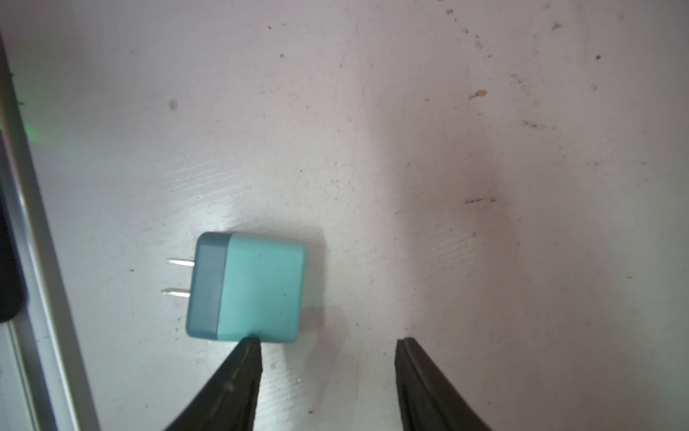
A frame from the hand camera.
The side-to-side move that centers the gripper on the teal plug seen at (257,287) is 3.2 centimetres left.
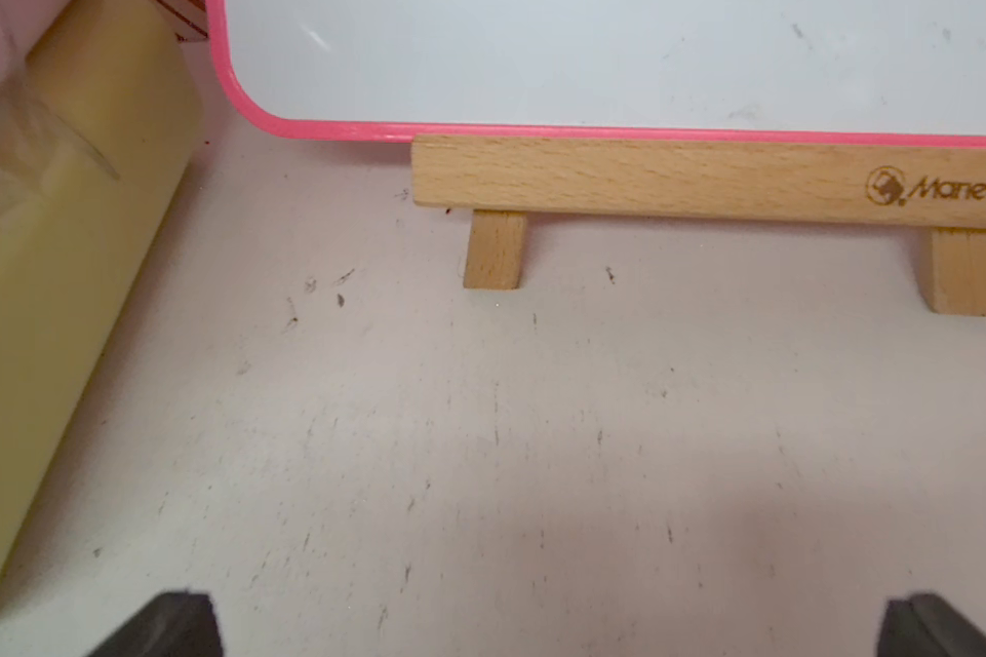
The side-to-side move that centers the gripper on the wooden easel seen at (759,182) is 5.7 centimetres right.
